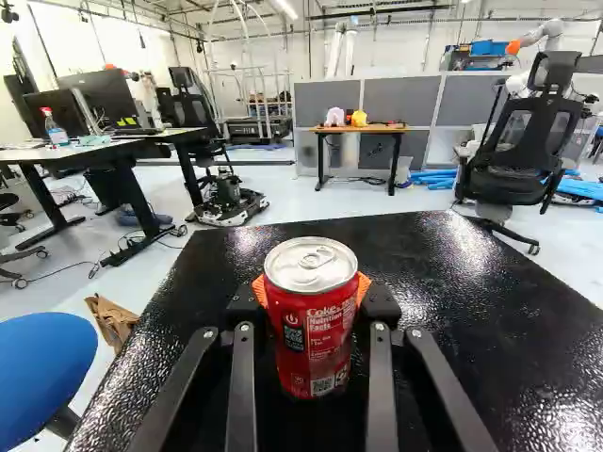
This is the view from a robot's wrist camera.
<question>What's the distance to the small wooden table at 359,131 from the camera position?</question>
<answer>224.5 cm</answer>
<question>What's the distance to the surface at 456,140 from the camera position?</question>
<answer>271.0 cm</answer>
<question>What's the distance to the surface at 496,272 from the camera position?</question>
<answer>27.0 cm</answer>
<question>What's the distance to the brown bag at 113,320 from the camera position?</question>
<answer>84.0 cm</answer>
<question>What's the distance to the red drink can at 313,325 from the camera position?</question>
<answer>12.7 cm</answer>
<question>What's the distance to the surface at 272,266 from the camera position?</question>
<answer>13.3 cm</answer>
